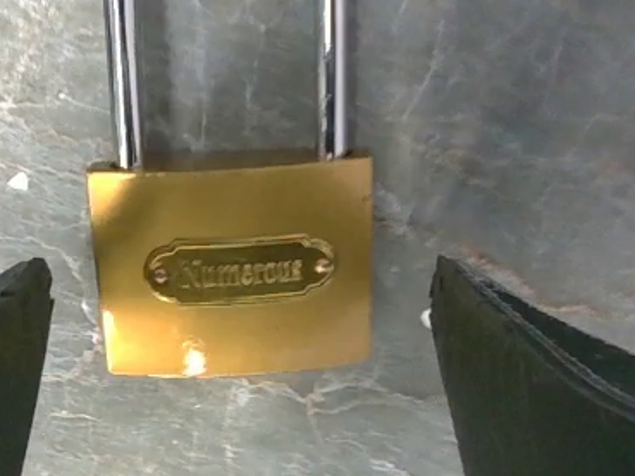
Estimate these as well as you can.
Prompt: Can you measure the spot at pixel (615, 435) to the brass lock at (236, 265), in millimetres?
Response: Around 84mm.

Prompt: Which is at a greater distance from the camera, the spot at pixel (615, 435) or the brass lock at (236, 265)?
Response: My answer is the brass lock at (236, 265).

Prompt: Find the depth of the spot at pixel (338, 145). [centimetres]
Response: The depth is 15.4cm.

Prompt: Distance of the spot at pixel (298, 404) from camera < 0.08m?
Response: no

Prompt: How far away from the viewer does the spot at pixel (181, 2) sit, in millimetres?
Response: That's 146mm.

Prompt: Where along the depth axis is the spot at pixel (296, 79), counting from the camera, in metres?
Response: 0.153m.

